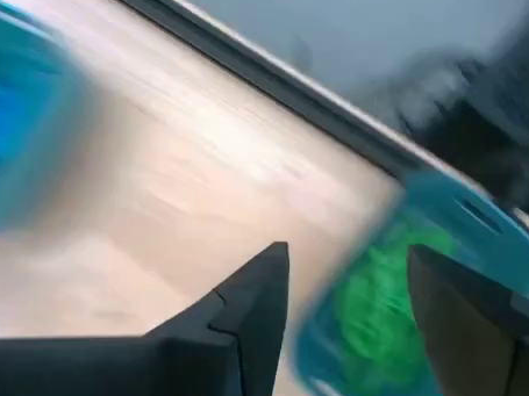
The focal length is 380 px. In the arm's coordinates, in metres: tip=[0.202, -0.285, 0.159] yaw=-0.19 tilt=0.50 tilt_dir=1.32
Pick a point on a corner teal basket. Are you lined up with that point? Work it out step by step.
Corner teal basket: at (12, 79)
Going straight down, the gripper lands at: (322, 253)
Offset right in the image ≈ -0.196 m
Offset up in the image ≈ 0.105 m
Image right, in the arm's axes = (cos(yaw), sin(yaw)) = (cos(-0.19), sin(-0.19)) = (0.982, -0.189)
Image up, in the arm's axes = (-sin(yaw), cos(yaw)) = (0.189, 0.982)
Move = offset right × image right + offset up × image up = -0.196 × (0.982, -0.189) + 0.105 × (0.189, 0.982) = (-0.173, 0.140) m
Target = tip + move = (0.202, -0.285) + (-0.173, 0.140) = (0.029, -0.145) m
Length of the move = √((-0.173)² + 0.140²) = 0.223 m
Lined up (within 0.02 m)? 0.223 ≥ 0.02, so no
